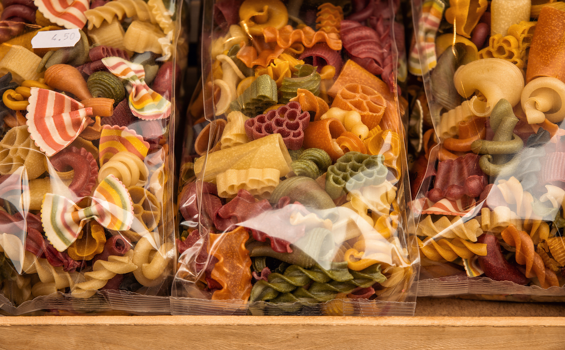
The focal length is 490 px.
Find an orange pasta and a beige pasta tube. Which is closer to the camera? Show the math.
Orange pasta: pixel (300, 37), depth ~ 26.8 cm
Beige pasta tube: pixel (247, 157), depth ~ 22.2 cm
Comparison: 22.2 < 26.8
Closer to the camera: beige pasta tube
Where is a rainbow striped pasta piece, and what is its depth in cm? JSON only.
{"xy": [76, 216], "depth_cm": 21.3}
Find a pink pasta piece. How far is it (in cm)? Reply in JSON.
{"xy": [280, 125], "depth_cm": 23.1}
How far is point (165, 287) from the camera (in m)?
0.230
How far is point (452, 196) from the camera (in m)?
0.231
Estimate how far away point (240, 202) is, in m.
0.215
